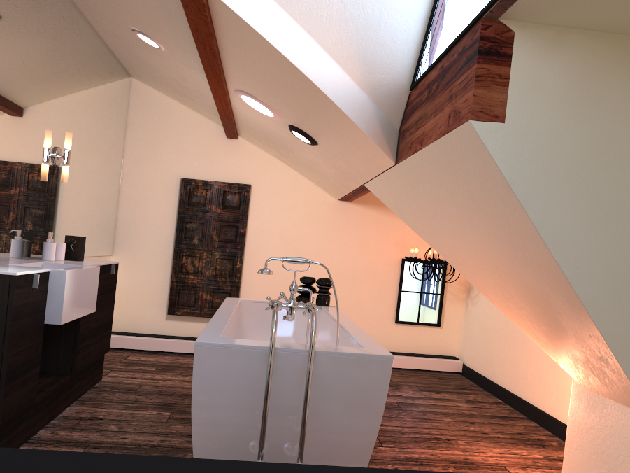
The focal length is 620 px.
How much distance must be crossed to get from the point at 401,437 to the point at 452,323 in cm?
260

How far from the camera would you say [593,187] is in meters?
2.21

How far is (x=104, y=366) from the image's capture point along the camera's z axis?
482cm

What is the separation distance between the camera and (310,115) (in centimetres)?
359

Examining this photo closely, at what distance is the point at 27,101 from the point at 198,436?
215cm

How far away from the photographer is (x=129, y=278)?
579 centimetres

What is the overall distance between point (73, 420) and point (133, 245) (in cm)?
260

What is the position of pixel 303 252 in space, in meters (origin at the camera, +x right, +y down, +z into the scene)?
(-0.11, 0.15, 5.92)

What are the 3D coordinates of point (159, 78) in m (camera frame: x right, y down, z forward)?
(-1.28, -1.30, 5.17)

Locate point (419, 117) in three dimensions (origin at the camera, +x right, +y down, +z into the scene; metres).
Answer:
(0.50, -0.56, 2.97)

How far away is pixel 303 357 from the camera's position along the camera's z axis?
97.3 inches

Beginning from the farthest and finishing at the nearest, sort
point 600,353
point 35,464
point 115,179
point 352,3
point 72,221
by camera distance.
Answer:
point 115,179 → point 72,221 → point 352,3 → point 600,353 → point 35,464

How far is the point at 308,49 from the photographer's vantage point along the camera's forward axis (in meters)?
2.94

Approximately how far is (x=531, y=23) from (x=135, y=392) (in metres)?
3.27

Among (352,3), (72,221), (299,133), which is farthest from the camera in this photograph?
(72,221)

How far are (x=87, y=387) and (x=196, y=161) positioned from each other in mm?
2534

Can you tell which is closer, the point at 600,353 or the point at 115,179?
the point at 600,353

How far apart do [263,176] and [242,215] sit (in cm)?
43

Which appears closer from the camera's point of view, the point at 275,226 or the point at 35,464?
the point at 35,464

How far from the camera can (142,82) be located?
587 cm

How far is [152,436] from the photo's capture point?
10.6ft

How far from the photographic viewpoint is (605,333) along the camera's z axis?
7.23 ft

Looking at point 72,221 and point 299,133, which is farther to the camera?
point 72,221
